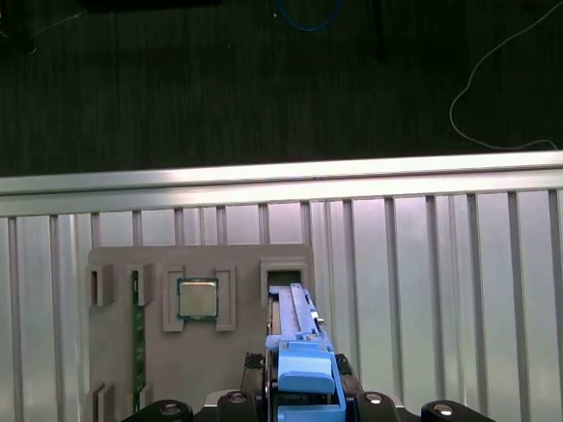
Does the gap between the lens and the processor chip at pixel (197, 297) exceed 190 mm?
Answer:
yes
How far into the scene is the surface at (226, 371), counting from the camera? Give it in mm. Tell me briefly.
Answer:
Its depth is about 348 mm.
Guess how far the surface at (455, 267) is from the lens. Give it in mm. Tell me briefly.
Answer:
I'd say 364 mm.
How far back from the lens is the surface at (522, 82)? Give it in mm. Tell me briefly.
Answer:
Roughly 1218 mm from the viewpoint.
Please tell me the depth of the surface at (95, 275) as seen from the camera. Give it in mm. Tell me briefly.
Answer:
Roughly 329 mm from the viewpoint.
Is the surface at (436, 35) more than 580 mm from where the picture was taken?
Answer:
yes
Depth estimate for the surface at (47, 37), please. Give it in mm. Tell me briefly.
Answer:
Roughly 1158 mm.
